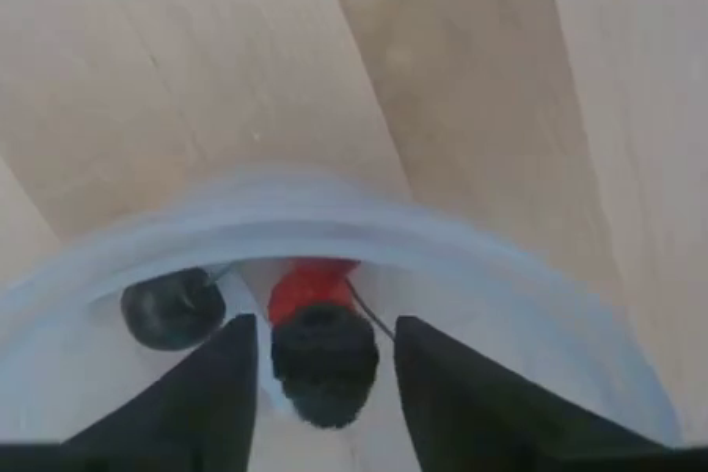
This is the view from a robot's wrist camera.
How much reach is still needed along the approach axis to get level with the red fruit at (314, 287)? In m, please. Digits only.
0.022
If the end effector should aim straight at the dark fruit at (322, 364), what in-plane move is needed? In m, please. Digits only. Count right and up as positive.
-0.003, -0.002
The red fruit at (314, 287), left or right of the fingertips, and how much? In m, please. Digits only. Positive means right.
-0.003
